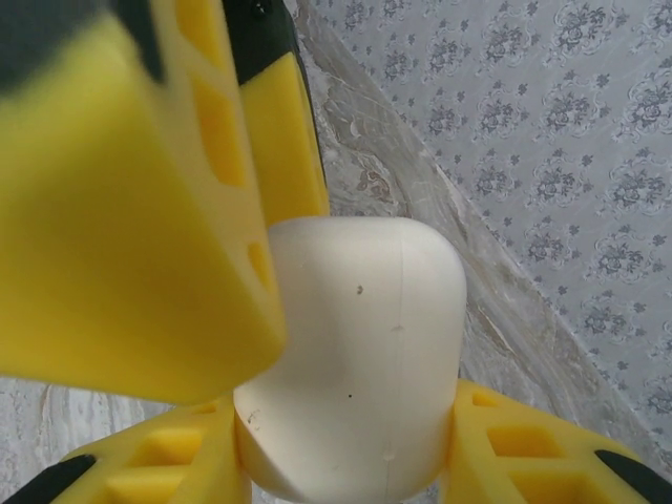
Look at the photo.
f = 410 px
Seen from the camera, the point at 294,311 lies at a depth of 7 centimetres.
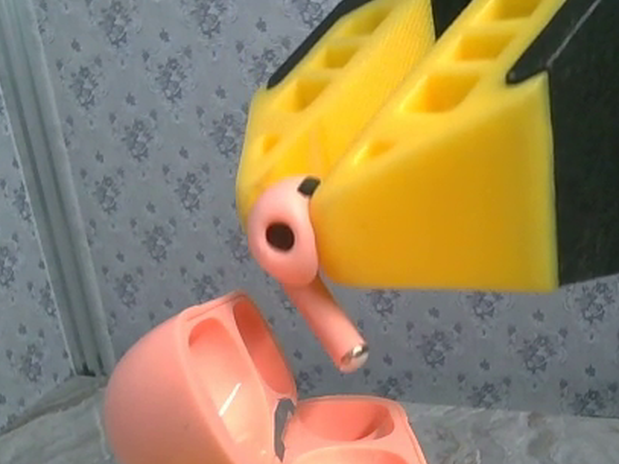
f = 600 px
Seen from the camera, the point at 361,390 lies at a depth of 73 centimetres.
